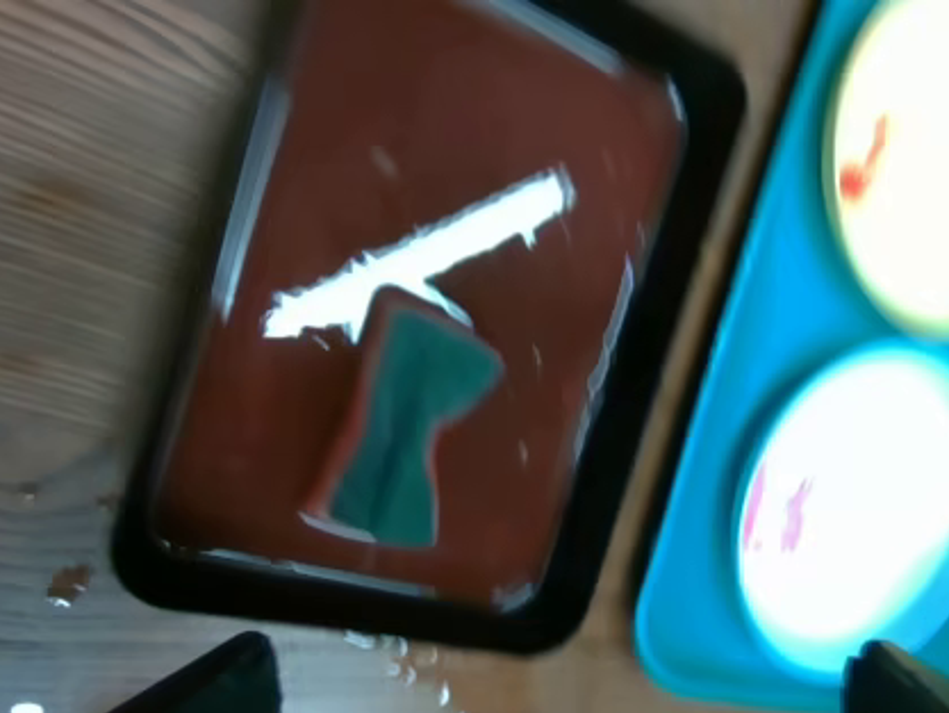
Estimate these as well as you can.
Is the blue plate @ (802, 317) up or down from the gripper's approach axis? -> Down
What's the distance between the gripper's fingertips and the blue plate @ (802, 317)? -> Approximately 333 mm
